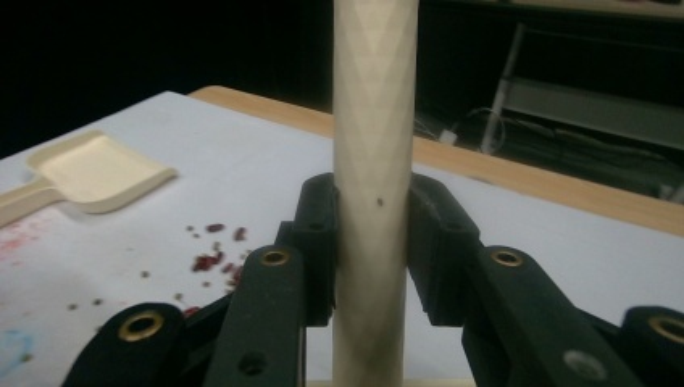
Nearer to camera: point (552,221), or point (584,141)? point (552,221)
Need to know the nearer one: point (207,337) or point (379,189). point (207,337)
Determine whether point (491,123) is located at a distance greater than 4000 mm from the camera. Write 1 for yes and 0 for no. 0
